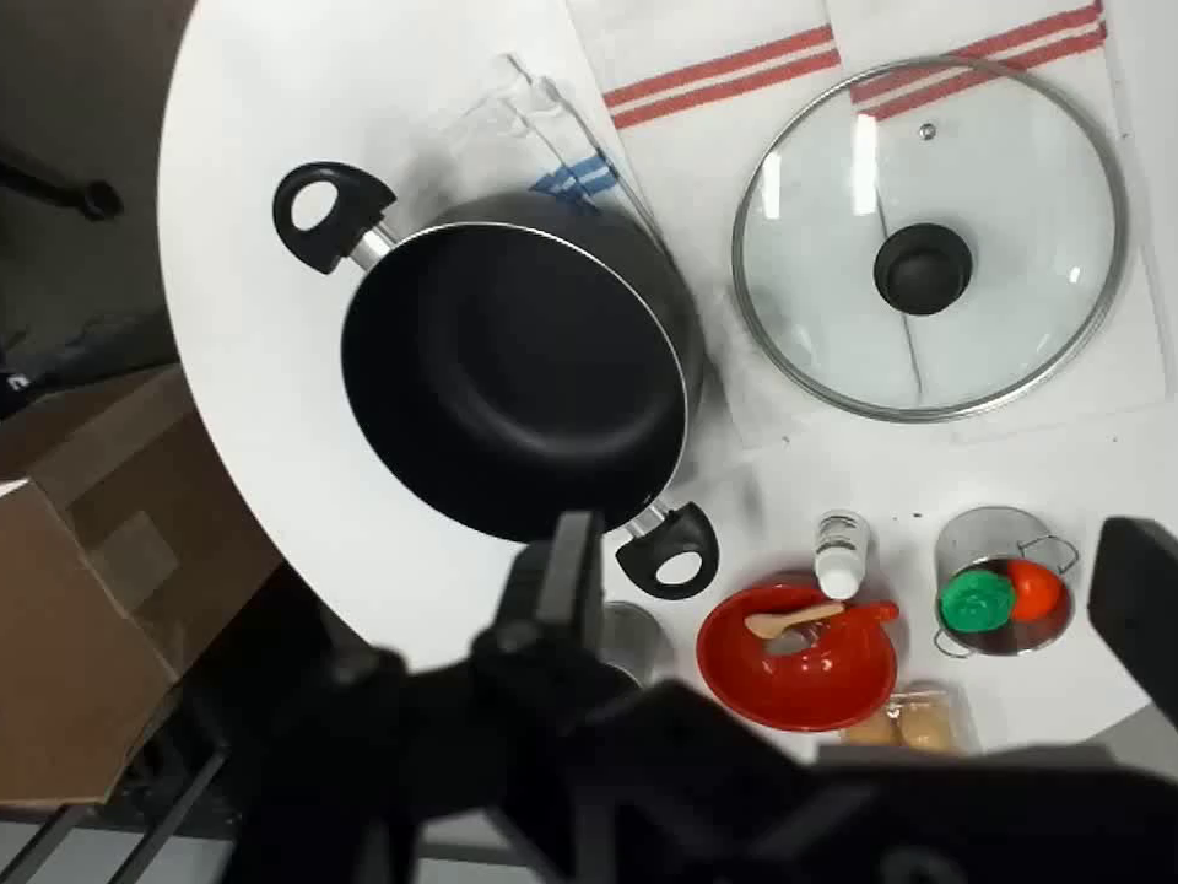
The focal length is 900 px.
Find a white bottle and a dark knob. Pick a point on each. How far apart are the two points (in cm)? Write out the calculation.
White bottle: pixel (846, 529), depth ≈ 70.6 cm
Dark knob: pixel (922, 259), depth ≈ 55.5 cm
Offset across the image ≈ 18.2 cm
Depth offset = 70.6 − 55.5 = 15.1 cm
Distance = √(offset across the image² + depth offset²) = √(18.2² + 15.1²) = 23.6 cm
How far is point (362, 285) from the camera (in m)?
0.590
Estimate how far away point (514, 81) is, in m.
0.593
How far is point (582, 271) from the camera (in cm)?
65.6
